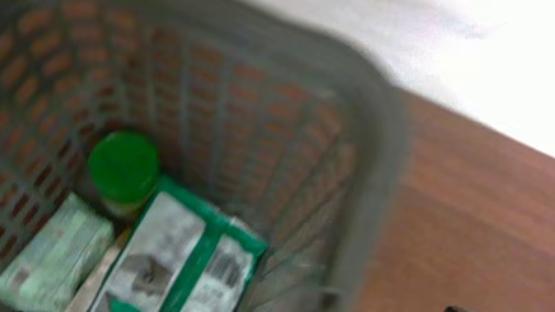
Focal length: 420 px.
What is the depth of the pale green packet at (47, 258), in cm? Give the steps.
Physical size ≈ 6.5 cm
Edges: (29, 244), (80, 284)
Apparent size = √((80 − 29)² + (284 − 244)²) = 65 px
Distance from the camera = focal length × physical size / apparent size = 420 × 6.5 / 65 = 42.0 cm
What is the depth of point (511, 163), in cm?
57.0
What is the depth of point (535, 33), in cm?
46.7
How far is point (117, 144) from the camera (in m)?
0.411
